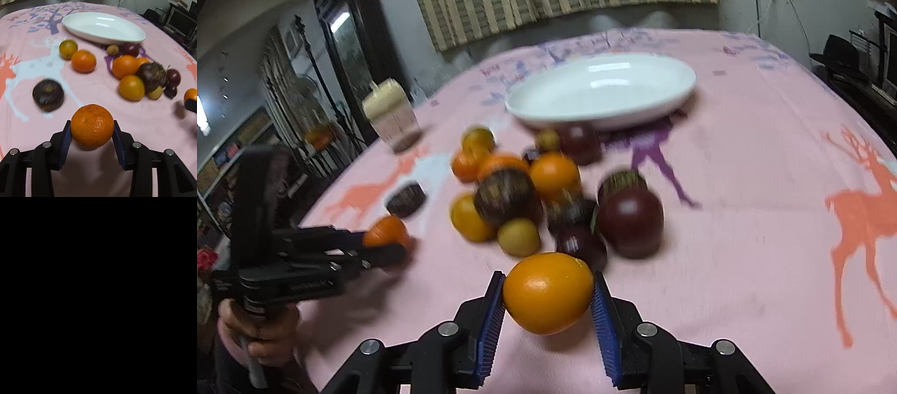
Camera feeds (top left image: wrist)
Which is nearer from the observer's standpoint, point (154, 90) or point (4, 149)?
point (4, 149)

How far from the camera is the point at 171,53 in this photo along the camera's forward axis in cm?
32.7

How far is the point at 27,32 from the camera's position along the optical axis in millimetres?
258

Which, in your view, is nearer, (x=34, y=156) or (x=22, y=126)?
(x=34, y=156)

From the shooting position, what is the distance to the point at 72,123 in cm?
10.5

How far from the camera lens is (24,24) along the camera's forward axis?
29.2cm

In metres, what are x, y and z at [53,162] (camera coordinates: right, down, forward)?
(-0.028, 0.041, 0.061)

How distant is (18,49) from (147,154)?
30.2 centimetres

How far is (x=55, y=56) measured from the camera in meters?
0.204

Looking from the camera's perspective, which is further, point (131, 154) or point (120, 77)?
point (120, 77)

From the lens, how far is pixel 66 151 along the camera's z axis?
8.4cm

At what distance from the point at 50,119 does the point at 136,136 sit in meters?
0.115

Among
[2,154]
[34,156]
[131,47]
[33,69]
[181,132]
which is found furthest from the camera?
[131,47]

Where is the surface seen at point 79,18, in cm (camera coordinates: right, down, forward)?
(-6.2, -28.2, 32.6)

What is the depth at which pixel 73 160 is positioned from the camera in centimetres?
11.0

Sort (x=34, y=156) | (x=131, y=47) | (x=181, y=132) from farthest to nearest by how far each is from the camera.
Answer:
(x=131, y=47)
(x=181, y=132)
(x=34, y=156)

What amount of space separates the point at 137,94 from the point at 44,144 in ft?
0.434

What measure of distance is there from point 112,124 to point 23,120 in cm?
11.2

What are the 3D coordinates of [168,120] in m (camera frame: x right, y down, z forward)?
(0.117, 0.037, 0.161)

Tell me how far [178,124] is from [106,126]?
146 mm

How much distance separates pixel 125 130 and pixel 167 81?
5.31 inches

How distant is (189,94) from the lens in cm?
14.1

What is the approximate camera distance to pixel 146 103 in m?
0.173
